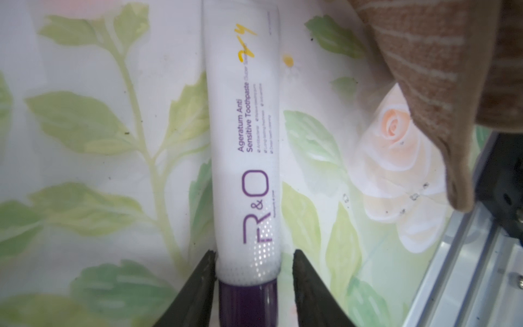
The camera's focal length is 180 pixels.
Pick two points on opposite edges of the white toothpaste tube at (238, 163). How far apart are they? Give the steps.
Physical size ≈ 3.4 cm
Edges: (212, 163), (278, 163)
Apparent size = 278 − 212 = 66 px
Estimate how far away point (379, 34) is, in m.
0.11
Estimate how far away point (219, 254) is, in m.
0.09
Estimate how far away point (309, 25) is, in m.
0.12
